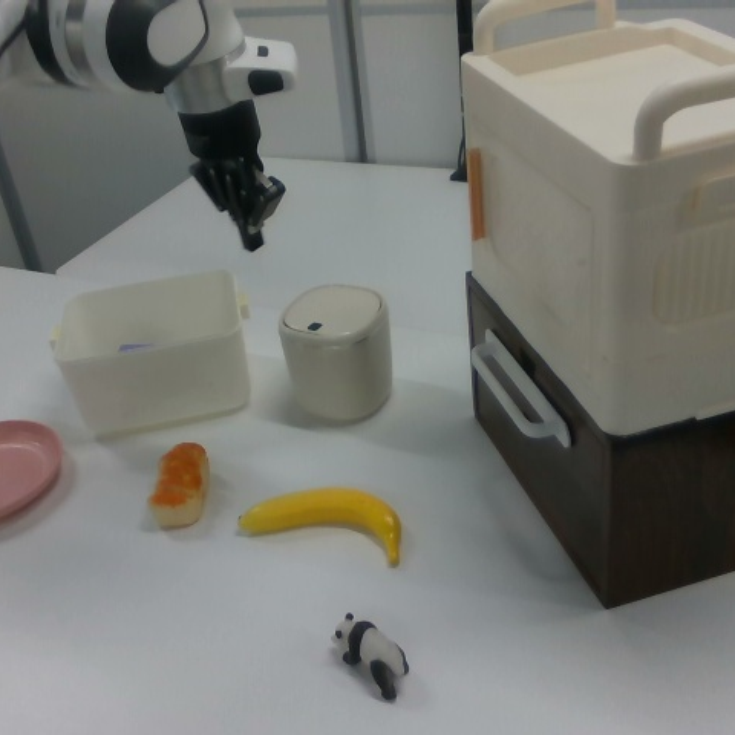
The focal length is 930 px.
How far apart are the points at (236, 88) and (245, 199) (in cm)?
13.6
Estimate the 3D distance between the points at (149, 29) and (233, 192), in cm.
23.1
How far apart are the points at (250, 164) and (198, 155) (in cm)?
5.2
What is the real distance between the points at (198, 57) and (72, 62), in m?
0.117
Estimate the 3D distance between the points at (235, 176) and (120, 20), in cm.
23.1
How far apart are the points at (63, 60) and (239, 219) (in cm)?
26.5
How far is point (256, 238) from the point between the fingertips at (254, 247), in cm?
2.4
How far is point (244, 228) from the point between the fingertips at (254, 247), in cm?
3.5
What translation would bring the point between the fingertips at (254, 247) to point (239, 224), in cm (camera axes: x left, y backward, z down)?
1.4, 2.7, -2.1
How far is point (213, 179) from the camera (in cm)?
95.7
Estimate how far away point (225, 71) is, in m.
0.847
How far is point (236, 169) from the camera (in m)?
0.931
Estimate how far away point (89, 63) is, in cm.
75.8
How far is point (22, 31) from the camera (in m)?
0.777
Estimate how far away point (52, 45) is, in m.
0.767
